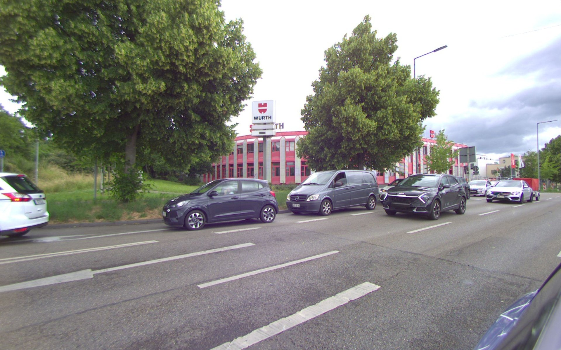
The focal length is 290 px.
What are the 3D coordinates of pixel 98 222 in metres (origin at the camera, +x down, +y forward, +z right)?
(1.63, 9.69, -5.94)

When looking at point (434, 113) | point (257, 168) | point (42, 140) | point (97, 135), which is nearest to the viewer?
point (42, 140)

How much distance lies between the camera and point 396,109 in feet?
56.0

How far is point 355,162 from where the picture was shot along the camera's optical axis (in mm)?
21657

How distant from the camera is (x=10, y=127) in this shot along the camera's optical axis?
27386mm

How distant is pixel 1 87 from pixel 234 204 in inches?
411

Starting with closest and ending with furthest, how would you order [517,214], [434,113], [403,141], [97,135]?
[517,214]
[97,135]
[434,113]
[403,141]

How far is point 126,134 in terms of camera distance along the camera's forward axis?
11.8 metres

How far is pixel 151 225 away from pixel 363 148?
1514 centimetres

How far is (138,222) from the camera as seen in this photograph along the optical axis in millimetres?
10103

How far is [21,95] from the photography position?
11300mm

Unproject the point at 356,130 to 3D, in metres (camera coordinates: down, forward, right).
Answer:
(-2.18, 16.04, 4.43)

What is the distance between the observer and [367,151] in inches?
780

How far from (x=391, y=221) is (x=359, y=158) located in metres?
12.1

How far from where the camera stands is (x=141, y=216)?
10.6 metres

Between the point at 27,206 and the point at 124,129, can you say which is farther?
the point at 124,129

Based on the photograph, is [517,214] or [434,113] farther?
[434,113]

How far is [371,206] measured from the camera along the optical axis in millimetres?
13390

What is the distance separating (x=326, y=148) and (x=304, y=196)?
299 inches

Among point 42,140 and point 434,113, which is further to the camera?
point 434,113

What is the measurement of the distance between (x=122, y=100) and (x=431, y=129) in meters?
49.7

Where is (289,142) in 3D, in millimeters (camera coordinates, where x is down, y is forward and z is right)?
(-3907, 40236, 1847)

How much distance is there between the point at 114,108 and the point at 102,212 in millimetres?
3614
